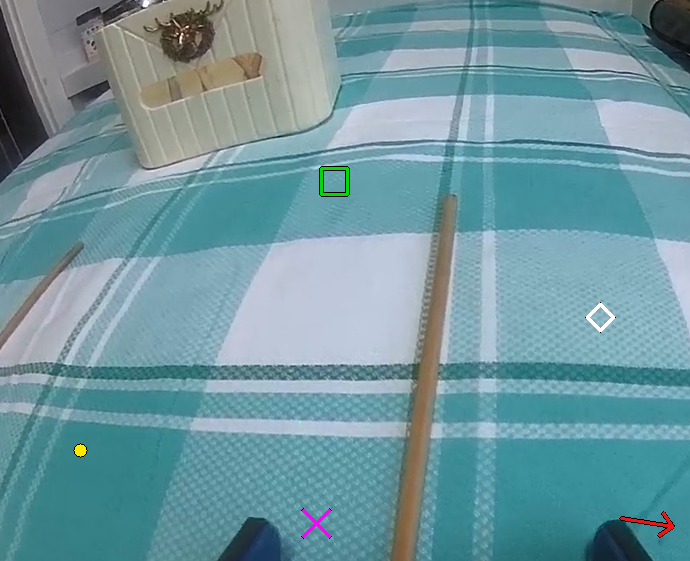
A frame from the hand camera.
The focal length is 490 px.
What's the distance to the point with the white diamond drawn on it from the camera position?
156 millimeters
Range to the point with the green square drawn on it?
267 millimeters
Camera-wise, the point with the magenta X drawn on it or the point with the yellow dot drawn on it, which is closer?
The point with the magenta X drawn on it
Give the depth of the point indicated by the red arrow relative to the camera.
95 millimeters
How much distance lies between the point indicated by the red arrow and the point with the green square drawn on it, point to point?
229 millimeters
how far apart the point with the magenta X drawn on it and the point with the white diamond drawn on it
120 millimeters
